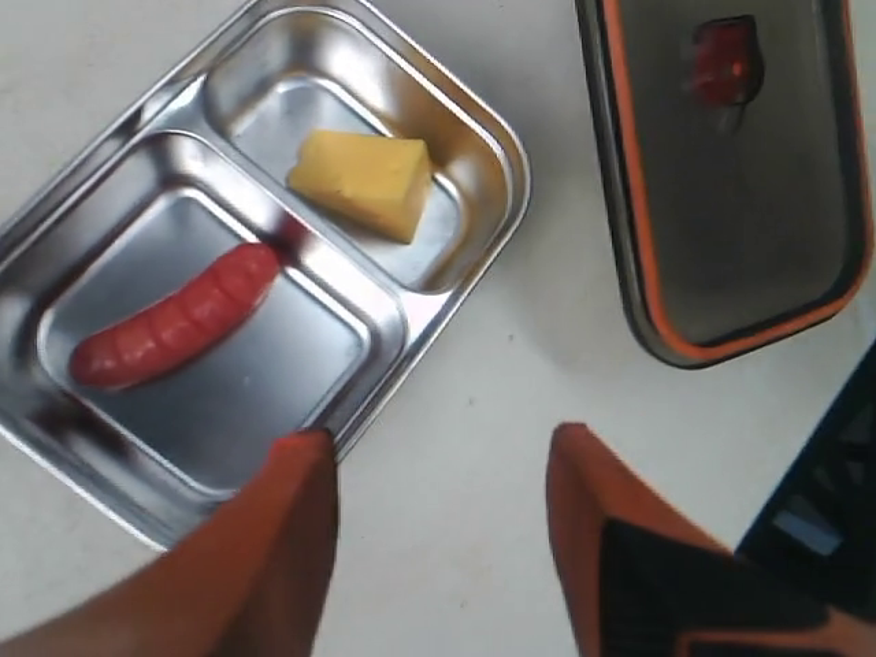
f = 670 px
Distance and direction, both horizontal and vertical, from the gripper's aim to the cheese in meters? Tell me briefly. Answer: Go 0.031m to the left and 0.015m up.
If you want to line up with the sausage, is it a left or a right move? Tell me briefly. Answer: From what I can see, left.
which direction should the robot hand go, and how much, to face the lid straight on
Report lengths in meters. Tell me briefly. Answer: 0.116m to the right and 0.050m up should do it.
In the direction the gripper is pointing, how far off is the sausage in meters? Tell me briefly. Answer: 0.154m more.
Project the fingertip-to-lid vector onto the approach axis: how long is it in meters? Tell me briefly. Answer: Roughly 0.187m ahead of the tips.
